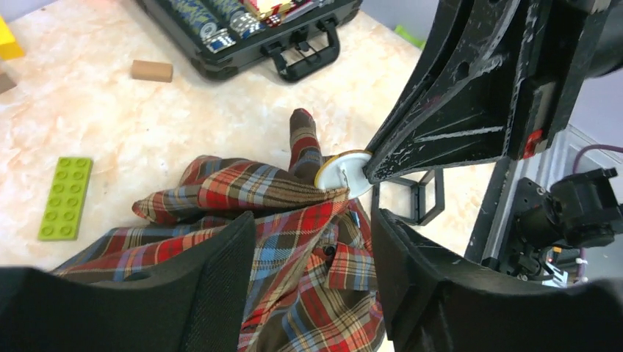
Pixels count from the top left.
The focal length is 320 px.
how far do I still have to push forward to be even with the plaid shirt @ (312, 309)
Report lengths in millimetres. Roughly 26 millimeters
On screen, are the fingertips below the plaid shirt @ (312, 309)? No
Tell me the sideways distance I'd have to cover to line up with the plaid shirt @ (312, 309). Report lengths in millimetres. 4 millimeters left
